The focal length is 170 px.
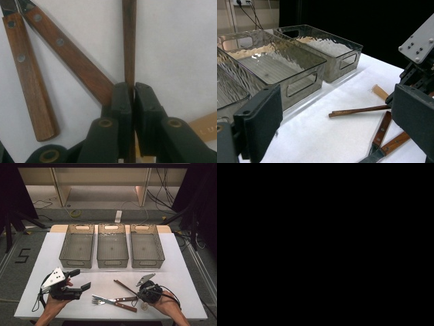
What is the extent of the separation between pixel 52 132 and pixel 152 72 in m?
0.085

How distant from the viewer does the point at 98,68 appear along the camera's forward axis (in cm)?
12.4

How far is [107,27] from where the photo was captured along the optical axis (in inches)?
5.41

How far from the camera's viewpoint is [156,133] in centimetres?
7.1

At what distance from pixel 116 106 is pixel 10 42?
99 mm

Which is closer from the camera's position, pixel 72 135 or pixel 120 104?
pixel 120 104

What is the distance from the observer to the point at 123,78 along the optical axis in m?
0.129

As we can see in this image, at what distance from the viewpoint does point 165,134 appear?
0.202 ft

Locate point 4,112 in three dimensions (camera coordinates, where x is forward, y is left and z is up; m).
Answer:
(0.128, 0.078, -0.023)

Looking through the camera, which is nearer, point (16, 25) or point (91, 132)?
point (91, 132)

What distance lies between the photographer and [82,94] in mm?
129

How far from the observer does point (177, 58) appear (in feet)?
0.432

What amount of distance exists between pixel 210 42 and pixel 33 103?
5.68 inches

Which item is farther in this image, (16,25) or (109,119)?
(16,25)

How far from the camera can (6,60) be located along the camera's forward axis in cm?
13.5

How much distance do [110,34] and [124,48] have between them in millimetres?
17

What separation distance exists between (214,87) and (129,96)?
0.074 m

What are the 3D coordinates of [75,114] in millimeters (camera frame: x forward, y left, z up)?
(127, 24, -24)

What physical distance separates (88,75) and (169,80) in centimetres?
6.2

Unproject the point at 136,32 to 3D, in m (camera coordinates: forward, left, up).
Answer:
(0.136, -0.023, 0.040)

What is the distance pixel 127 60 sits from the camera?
0.130 m
